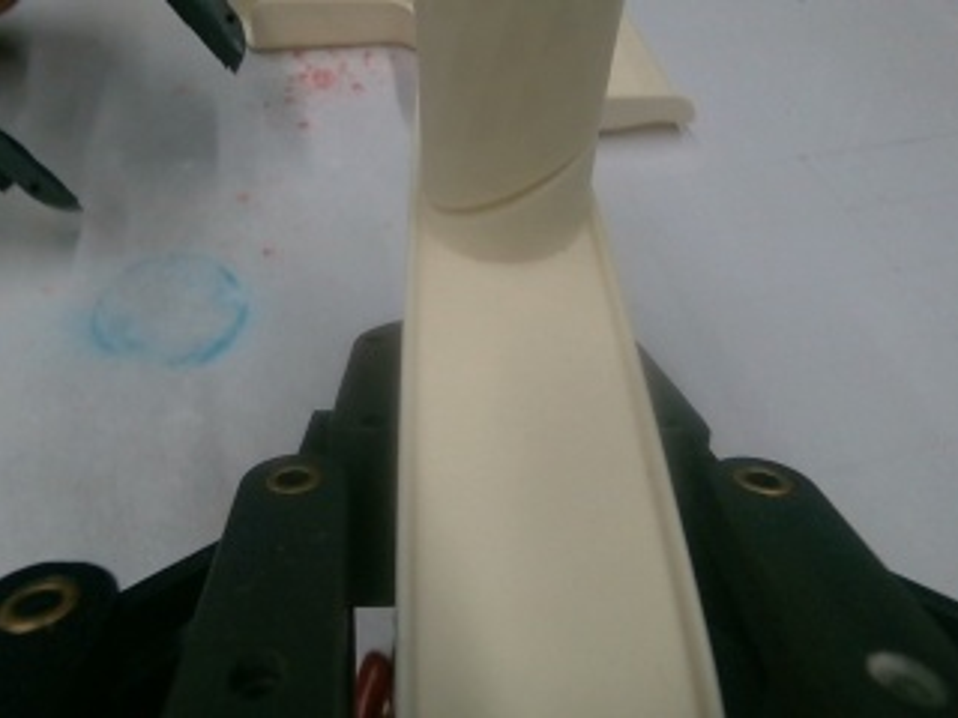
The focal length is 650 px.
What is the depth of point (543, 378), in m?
0.09
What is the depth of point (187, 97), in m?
0.26
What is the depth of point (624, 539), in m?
0.07
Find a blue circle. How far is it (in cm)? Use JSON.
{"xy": [169, 315], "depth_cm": 20.0}
